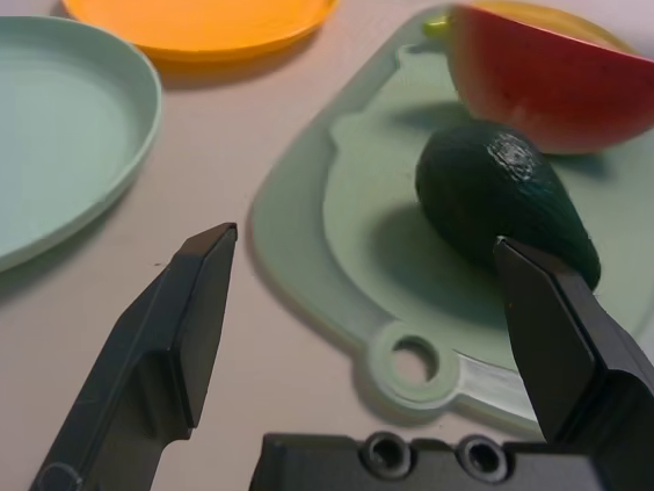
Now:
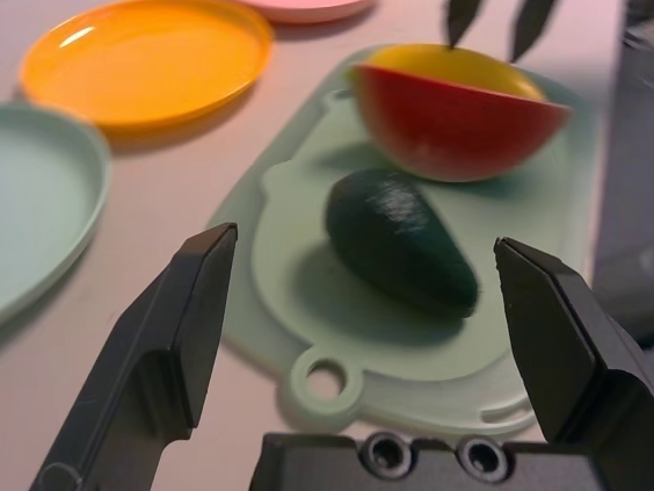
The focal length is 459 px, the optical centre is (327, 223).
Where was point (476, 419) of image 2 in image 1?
hidden
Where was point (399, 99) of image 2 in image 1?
[506, 50]
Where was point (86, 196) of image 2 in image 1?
[132, 128]
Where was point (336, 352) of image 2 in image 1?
[425, 330]
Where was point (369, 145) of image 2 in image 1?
[452, 105]
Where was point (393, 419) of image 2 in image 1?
[490, 413]
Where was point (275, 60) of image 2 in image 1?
[341, 8]
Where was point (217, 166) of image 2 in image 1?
[278, 111]
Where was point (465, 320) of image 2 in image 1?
hidden
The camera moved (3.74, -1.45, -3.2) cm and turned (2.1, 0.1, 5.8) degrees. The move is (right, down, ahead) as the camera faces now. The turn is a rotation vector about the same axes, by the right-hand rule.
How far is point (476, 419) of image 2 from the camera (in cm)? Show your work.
Same point in image 1: hidden, so can't triangulate
Depth by eye ≈ 19.0 cm
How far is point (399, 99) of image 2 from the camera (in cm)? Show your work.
Same point in image 1: (506, 50)
Lens distortion: small
Without the rotation = (506, 50) rotated by (-2.1, -0.1, -5.8) degrees = (485, 52)
Disparity in x = 485 − 399 = 86 px
Pixels from centre = 485 − 327 = 158 px
Depth = (focal length × move right − pixels from centre × move ahead) ÷ disparity = (459 × 3.74 − 158 × (-3.2)) ÷ 86 = (1716.66 − (-505.6)) ÷ 86 = 2222.26 ÷ 86 = 25.8 cm
